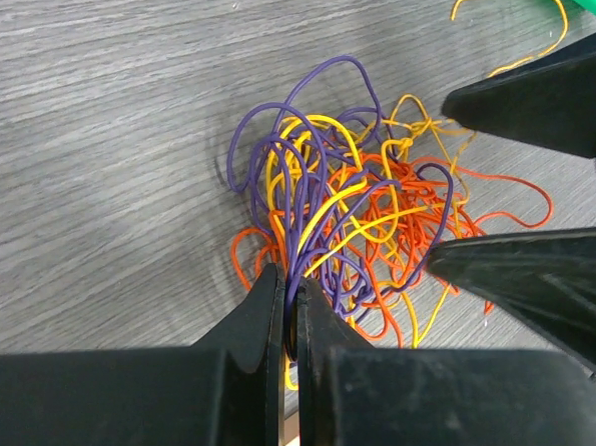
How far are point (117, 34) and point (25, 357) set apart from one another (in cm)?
14.8

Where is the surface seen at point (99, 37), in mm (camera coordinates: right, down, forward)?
(-68, -64, 150)

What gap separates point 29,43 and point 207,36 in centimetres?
6.2

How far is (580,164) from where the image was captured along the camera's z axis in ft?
1.13

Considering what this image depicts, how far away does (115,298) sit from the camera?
6.16 inches

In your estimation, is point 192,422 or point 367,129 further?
point 367,129

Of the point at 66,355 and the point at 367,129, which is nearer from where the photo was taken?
the point at 66,355

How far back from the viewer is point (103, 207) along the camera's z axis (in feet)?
0.50

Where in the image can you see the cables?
[348, 219]

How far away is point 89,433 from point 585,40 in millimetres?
209

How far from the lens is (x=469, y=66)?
26.0 cm

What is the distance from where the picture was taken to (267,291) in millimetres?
118

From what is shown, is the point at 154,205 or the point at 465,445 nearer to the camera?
the point at 465,445

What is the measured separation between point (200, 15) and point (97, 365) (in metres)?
0.17

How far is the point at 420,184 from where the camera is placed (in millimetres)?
203

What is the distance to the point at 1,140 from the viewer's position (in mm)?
136

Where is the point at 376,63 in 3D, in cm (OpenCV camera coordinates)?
(4.0, -8.1, 21.9)

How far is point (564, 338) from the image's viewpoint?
149 mm
